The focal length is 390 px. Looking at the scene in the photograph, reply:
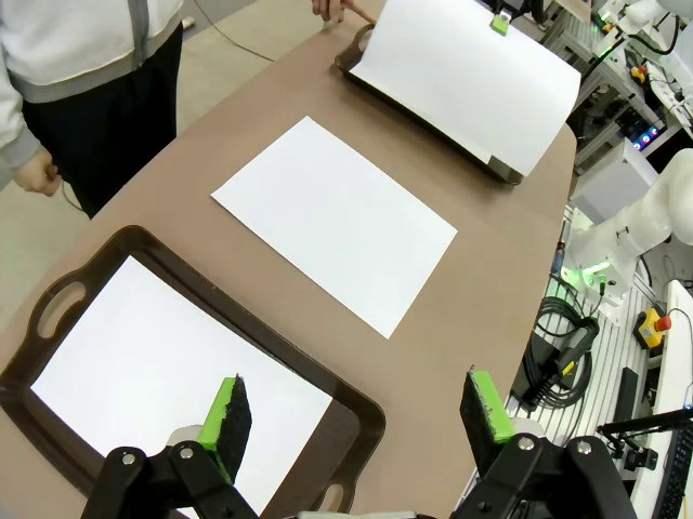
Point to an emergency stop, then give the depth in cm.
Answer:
[655,322], 79.2 cm

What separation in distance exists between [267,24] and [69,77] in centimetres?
192.1

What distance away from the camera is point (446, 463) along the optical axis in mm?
443

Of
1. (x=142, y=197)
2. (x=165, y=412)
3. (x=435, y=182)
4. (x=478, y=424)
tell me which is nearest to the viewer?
(x=478, y=424)

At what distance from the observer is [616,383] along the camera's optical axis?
2.485ft

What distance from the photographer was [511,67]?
1.574ft

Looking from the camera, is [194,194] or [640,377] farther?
[640,377]

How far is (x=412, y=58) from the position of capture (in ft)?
1.74

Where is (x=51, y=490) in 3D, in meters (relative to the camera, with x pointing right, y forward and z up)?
(-0.340, 0.299, -0.263)

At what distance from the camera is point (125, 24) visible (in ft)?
1.35

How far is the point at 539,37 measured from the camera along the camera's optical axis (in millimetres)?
2756

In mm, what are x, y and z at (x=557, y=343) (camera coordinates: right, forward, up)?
(450, 736, -172)

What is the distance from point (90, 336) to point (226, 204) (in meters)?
0.24

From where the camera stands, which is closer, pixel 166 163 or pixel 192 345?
pixel 192 345

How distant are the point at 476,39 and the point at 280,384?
1.740 ft

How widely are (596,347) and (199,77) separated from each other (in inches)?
76.53

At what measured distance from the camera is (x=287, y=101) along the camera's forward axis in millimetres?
586

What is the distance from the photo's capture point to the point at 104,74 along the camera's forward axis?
0.46 metres
